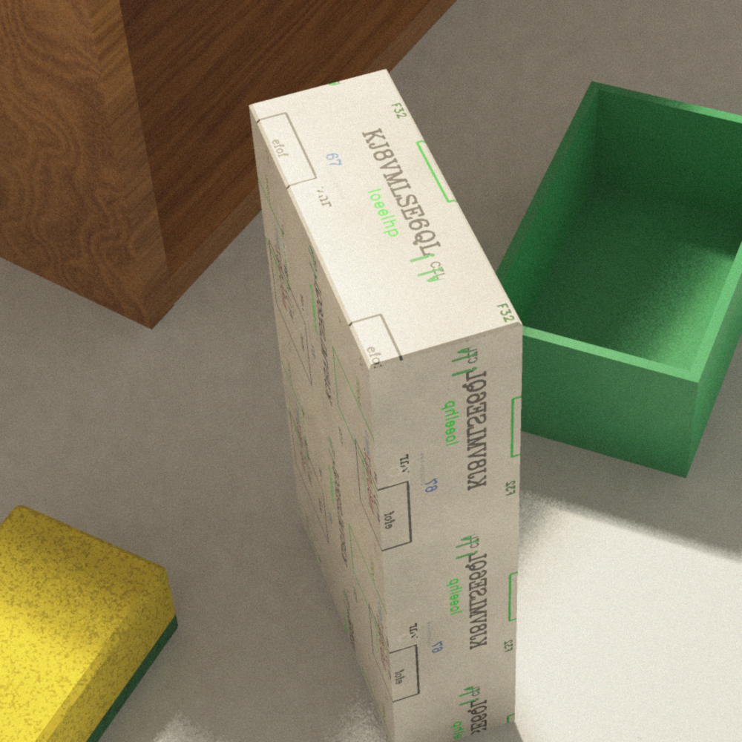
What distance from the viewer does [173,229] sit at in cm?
70.7

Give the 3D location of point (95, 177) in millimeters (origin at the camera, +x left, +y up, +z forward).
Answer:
(91, 64, 646)

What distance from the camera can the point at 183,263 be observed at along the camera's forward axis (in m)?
0.696

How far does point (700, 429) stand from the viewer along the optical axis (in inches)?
25.32

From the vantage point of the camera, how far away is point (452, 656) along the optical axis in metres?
0.546

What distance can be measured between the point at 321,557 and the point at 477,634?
0.087 m

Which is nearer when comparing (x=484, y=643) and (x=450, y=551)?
(x=450, y=551)

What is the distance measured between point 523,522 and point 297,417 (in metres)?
0.096

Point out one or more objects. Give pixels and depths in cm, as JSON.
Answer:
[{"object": "tray", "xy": [631, 278], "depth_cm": 69.5}]

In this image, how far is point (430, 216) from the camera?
47.3 cm

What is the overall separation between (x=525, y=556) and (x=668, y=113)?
17.1 centimetres

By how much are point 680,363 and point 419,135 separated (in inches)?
8.19

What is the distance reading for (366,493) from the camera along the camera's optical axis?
0.495m

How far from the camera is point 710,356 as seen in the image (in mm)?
615

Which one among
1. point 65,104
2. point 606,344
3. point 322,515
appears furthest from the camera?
point 606,344

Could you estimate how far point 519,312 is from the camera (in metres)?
0.670

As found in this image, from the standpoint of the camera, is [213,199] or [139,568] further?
[213,199]

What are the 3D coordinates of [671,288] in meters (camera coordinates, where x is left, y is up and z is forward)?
(-0.106, 0.029, 0.691)
